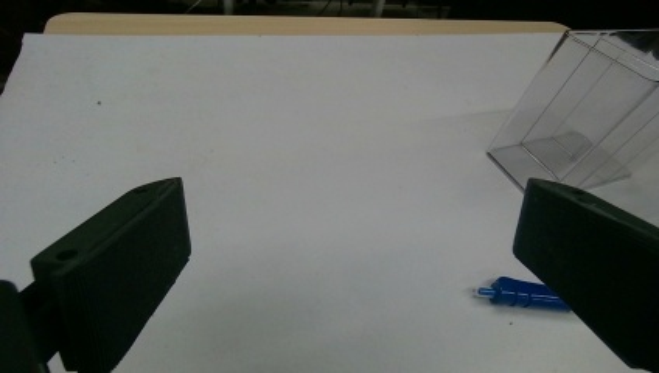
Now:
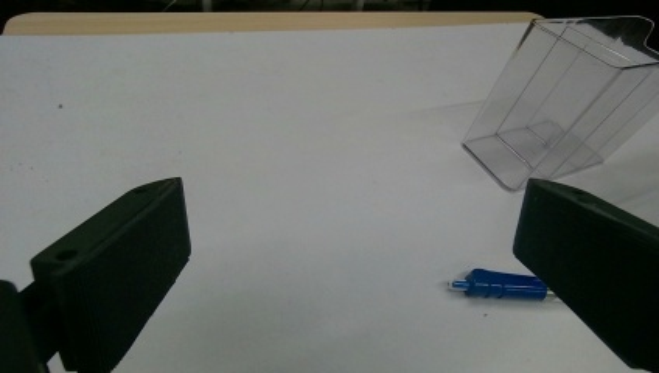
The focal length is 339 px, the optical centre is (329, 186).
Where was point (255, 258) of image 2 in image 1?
[284, 257]
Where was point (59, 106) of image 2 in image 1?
[98, 103]
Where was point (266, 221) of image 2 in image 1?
[294, 221]
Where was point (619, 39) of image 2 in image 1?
[650, 52]
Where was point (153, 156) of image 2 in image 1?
[185, 153]
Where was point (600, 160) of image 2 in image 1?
[628, 174]
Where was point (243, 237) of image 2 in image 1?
[272, 235]
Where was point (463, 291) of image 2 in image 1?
[489, 298]
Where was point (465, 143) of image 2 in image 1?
[490, 152]
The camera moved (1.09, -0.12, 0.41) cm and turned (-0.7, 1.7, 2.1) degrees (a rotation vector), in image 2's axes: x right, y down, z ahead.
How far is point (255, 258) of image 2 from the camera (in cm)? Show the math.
In image 1: (284, 257)
Lens distortion: small
Corrected for the turn = (284, 257) rotated by (0.7, -1.7, -2.1) degrees = (276, 255)
Shift in x = 276 - 255 = 21 px
Pixels from centre = 276 - 329 = -53 px
Depth = (focal length × move right - pixels from centre × move ahead) / shift = (339 × 1.09 - (-53) × 0.41) / 21 = (369.51 - (-21.73)) / 21 = 391.24 / 21 = 18.6 cm
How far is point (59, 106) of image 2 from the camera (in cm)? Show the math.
In image 1: (98, 103)
Lens distortion: small
Corrected for the turn = (98, 103) rotated by (0.7, -1.7, -2.1) degrees = (79, 106)
Shift in x = 79 - 59 = 20 px
Pixels from centre = 79 - 329 = -250 px
Depth = (focal length × move right - pixels from centre × move ahead) / shift = (339 × 1.09 - (-250) × 0.41) / 20 = (369.51 - (-102.5)) / 20 = 472.01 / 20 = 23.6 cm
